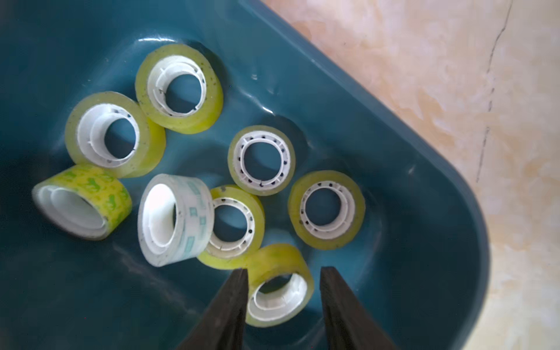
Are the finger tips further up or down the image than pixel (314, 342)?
up
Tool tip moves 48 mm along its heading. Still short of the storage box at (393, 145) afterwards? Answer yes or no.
no
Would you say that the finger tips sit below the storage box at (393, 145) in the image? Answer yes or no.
yes
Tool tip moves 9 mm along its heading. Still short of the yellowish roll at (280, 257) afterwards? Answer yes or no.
yes
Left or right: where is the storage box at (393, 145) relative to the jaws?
right
